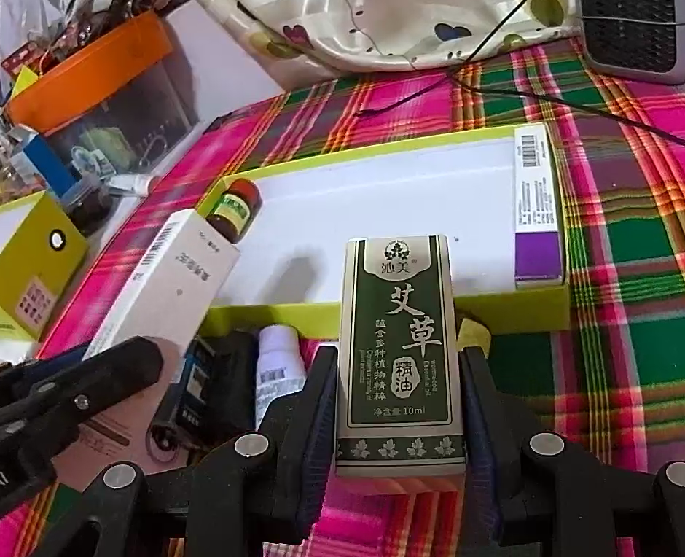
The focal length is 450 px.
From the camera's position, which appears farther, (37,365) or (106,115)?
(106,115)

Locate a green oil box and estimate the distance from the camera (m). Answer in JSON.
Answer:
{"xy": [399, 347], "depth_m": 0.111}

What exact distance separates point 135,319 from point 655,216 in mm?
276

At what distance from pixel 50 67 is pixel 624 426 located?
0.70 metres

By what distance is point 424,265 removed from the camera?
124mm

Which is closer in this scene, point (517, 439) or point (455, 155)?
point (517, 439)

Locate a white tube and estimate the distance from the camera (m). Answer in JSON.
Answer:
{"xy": [279, 369], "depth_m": 0.229}

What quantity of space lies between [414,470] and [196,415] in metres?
0.16

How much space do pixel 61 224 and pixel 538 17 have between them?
617mm

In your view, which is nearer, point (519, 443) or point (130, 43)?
point (519, 443)

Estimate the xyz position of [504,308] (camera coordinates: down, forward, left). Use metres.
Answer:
(0.015, 0.195, -0.073)

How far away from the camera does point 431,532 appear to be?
0.528ft

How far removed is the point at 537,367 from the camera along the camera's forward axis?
0.19 meters

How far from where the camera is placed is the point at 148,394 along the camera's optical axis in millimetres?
157

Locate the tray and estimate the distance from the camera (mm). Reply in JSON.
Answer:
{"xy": [518, 310], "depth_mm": 193}

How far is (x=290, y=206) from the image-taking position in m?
0.37

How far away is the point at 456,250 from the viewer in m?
0.26

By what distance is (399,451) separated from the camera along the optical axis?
98 millimetres

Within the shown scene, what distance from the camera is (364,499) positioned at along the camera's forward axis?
0.599 feet

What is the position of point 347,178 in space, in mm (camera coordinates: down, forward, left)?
(-79, 350, -4)
